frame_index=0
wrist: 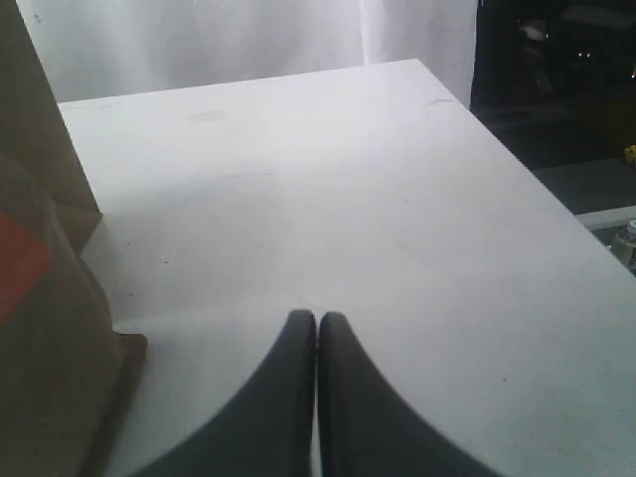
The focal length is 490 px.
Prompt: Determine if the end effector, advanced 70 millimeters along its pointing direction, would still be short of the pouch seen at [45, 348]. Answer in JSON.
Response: {"result": true}

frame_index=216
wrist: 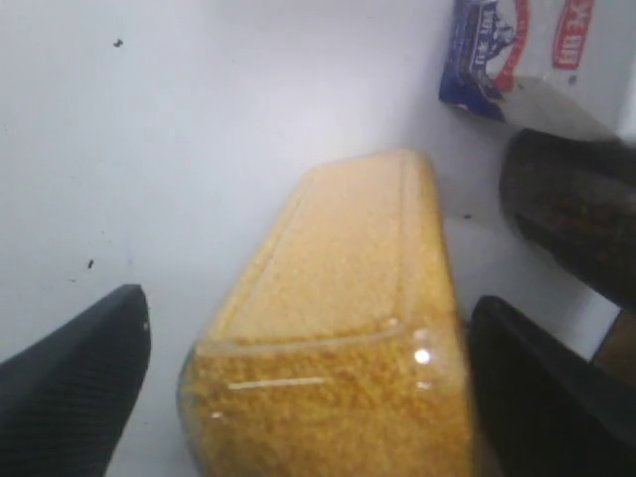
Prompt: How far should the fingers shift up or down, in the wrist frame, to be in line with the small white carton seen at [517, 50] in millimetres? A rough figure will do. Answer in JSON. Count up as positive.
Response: {"up_mm": 67}

